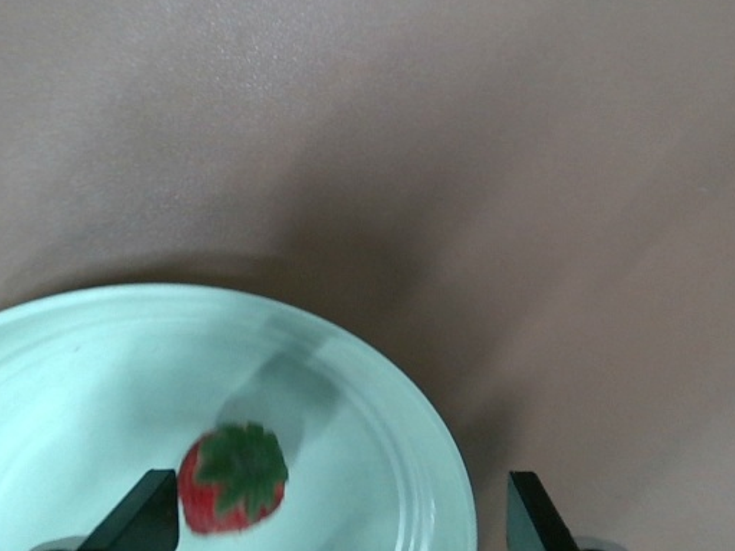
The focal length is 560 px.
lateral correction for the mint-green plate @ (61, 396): left 9 cm
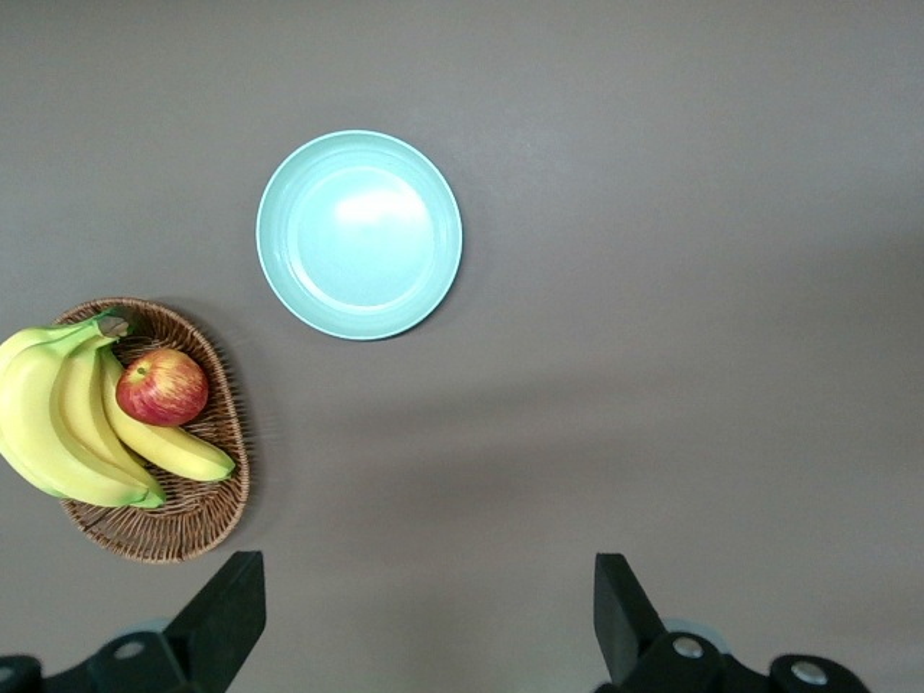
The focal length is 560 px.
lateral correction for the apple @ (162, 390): left 27 cm
